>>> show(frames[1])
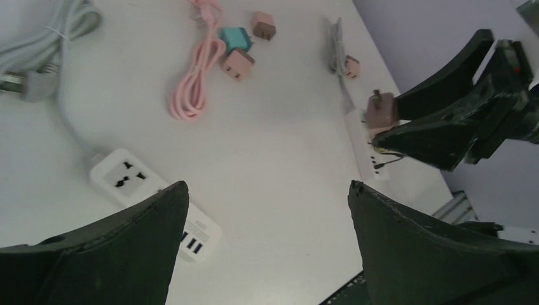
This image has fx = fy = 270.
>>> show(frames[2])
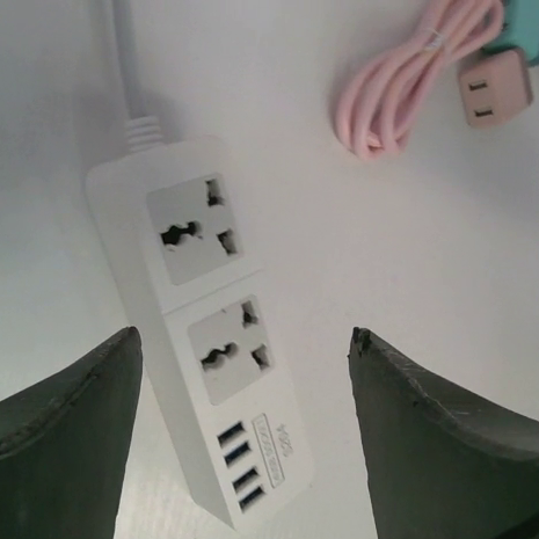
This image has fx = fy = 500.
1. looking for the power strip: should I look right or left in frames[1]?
Right.
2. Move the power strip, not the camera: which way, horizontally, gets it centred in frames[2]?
Right.
